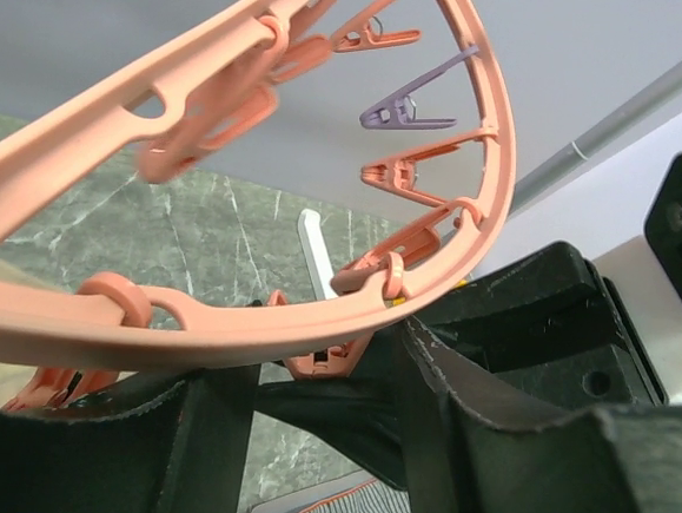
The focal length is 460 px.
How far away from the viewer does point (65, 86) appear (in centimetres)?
50.3

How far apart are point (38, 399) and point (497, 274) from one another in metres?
0.144

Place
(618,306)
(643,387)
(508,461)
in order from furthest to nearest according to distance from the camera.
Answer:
(618,306) > (643,387) > (508,461)

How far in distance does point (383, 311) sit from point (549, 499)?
2.91 inches

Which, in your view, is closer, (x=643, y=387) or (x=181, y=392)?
(x=181, y=392)

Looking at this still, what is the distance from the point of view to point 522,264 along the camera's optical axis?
0.544 ft

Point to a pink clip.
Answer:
(323, 357)

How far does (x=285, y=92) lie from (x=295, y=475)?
0.452 m

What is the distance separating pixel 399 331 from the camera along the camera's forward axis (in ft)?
0.411

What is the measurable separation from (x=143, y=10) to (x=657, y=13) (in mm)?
635

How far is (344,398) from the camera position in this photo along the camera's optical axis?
164 mm

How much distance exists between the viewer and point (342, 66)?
0.560 m

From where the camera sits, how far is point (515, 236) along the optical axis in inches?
39.52

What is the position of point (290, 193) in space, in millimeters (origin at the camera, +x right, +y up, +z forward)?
(-81, 100, 746)

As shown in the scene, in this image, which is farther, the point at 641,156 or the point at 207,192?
the point at 641,156

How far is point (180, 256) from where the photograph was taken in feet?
1.822

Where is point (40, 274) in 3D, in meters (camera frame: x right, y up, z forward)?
(-0.291, -0.017, 0.444)

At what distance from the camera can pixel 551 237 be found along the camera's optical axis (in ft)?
3.086
